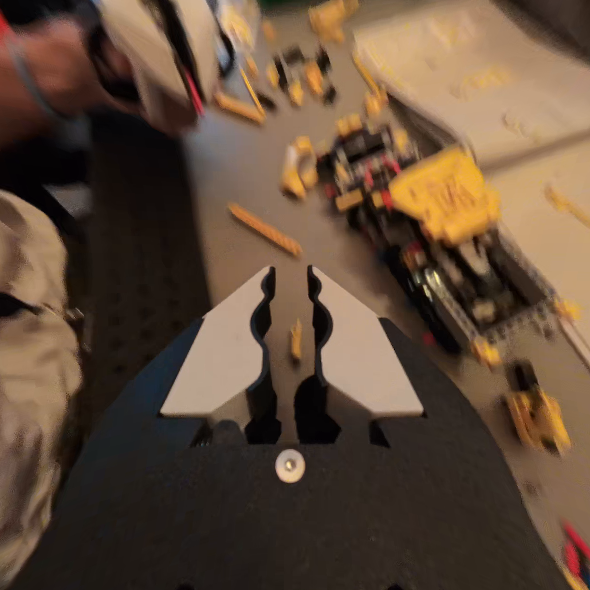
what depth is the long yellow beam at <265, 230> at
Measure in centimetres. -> Somewhere near 24.3cm.
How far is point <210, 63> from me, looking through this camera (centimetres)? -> About 14.4cm from the camera.
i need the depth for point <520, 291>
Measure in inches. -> That's 7.5in.
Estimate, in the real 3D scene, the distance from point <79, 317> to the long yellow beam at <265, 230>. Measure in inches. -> That's roughly 8.0in.
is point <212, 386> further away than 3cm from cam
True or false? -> true
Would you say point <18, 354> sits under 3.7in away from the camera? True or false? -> false
